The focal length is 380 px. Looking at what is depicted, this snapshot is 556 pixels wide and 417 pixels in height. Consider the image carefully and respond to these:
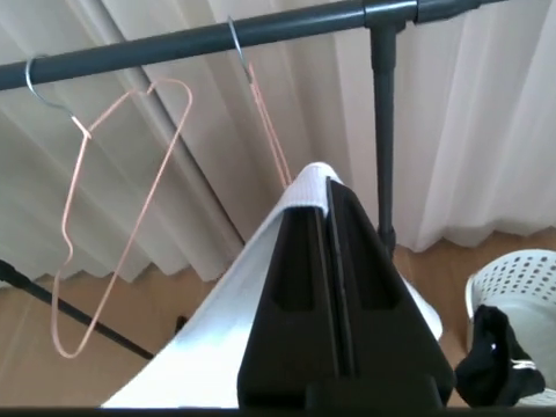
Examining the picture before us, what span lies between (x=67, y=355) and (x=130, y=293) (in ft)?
1.064

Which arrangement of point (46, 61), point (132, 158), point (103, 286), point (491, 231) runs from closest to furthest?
point (46, 61), point (132, 158), point (491, 231), point (103, 286)

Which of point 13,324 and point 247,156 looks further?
point 13,324

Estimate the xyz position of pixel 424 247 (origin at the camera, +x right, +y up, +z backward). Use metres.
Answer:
(0.547, -0.145, -1.377)

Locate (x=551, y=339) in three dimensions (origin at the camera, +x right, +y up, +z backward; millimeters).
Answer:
(869, -417, -1141)

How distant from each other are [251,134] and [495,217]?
0.864 meters

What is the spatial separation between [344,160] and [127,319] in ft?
3.812

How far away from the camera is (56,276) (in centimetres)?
159.6

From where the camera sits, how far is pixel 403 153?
1.027 metres

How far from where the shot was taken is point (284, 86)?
0.876 meters

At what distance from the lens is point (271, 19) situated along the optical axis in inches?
11.97

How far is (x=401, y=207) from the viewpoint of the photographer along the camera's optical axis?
1.228 meters

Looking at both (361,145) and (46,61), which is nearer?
(46,61)

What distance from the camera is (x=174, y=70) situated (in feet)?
2.645

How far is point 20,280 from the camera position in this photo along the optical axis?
802mm

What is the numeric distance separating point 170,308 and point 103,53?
139.0 cm

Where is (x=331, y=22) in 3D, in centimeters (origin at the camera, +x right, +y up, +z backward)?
(4.3, 14.8, -29.6)

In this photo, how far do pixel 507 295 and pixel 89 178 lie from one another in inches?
53.19

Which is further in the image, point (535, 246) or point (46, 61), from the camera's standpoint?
point (535, 246)

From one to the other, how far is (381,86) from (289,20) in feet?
0.362

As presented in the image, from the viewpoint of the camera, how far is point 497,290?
3.783 feet

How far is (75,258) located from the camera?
1.522 meters

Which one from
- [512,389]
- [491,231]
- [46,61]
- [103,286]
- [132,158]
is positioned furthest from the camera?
[103,286]
